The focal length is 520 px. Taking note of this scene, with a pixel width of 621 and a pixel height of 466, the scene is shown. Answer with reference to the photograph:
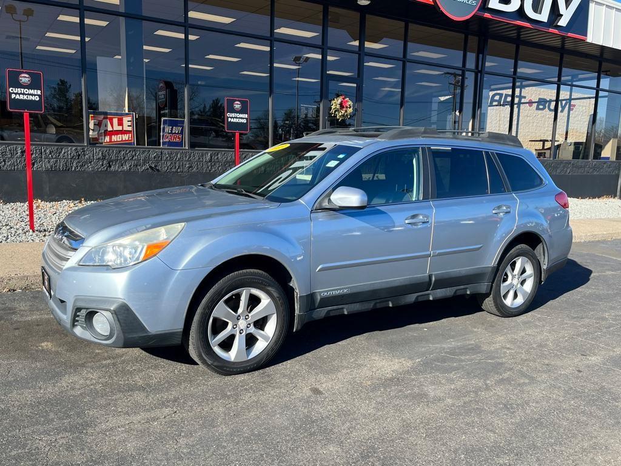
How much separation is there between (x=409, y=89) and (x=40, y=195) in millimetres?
9715

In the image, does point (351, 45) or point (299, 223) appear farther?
point (351, 45)

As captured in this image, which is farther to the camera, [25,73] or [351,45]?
[351,45]

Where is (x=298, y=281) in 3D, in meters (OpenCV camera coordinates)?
(-0.09, 0.36, 3.89)

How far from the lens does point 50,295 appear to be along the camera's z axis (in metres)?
3.76

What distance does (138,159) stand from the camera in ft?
35.5

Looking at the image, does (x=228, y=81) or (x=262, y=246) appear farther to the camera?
(x=228, y=81)

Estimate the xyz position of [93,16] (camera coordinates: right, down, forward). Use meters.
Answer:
(-4.33, -4.30, 10.34)

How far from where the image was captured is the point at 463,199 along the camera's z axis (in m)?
4.86

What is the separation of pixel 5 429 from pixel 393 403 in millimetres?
2316

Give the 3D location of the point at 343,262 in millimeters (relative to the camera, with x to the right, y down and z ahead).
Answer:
(260, 231, 4086)

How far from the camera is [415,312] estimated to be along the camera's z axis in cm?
543

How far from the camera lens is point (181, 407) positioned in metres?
3.25

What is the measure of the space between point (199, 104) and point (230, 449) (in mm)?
9847

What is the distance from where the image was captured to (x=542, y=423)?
127 inches

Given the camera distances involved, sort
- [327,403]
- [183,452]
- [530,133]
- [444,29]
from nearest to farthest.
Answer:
[183,452], [327,403], [444,29], [530,133]

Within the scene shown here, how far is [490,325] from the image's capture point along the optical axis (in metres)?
5.07

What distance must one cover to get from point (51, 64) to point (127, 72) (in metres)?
1.44

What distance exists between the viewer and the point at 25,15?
32.9 ft

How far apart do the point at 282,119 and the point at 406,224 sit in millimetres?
8905

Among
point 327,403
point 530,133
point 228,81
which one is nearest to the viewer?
point 327,403

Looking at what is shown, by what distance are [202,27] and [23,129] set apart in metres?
4.32

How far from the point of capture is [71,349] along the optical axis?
4.10 metres
